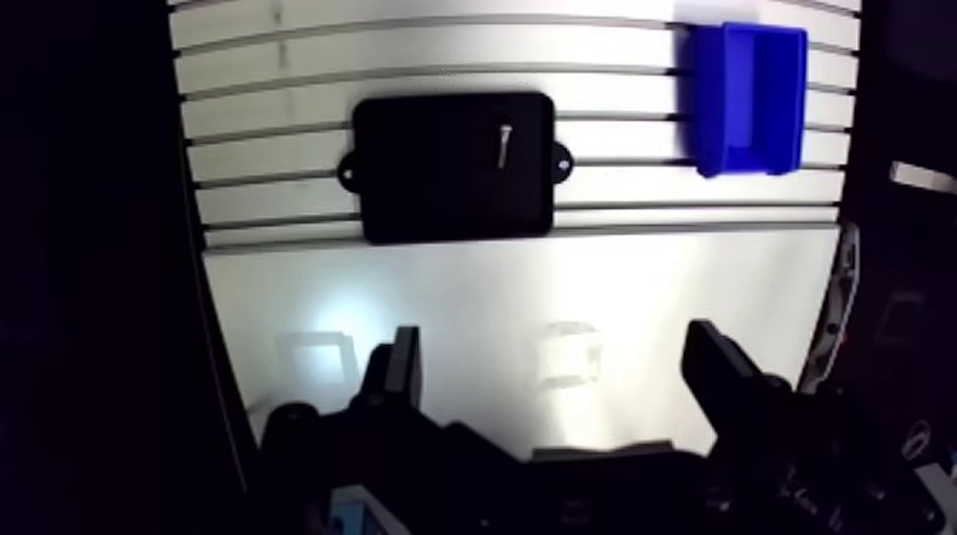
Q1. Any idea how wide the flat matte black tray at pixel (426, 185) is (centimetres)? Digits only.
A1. 15.2

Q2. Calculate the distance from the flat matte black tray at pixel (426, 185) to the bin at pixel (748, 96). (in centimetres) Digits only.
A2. 37.5

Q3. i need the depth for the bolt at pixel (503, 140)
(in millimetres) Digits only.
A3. 534

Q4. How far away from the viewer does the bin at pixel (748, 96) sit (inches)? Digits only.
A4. 20.8

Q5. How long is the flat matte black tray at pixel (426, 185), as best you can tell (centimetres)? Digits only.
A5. 24.4

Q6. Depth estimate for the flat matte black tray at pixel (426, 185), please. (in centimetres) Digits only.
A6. 55.4

